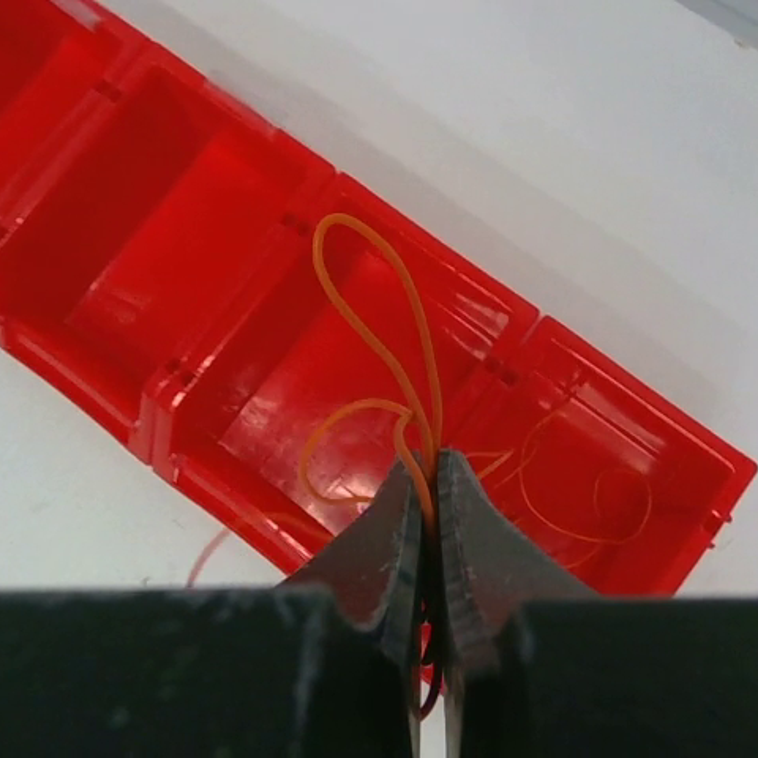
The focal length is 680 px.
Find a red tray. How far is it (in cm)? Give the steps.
Position in the image: (100, 206)
Edge pixels: (159, 473), (359, 185)
Size in the image = sqrt((359 - 159)^2 + (473 - 185)^2) = 351 px
Physical size: about 17.7 cm
Distance from the camera = focal length * physical size / size in the image = 680 * 17.7 / 351 = 34.3 cm
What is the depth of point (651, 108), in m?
0.413
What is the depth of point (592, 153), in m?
0.410
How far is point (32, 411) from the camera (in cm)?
39.9
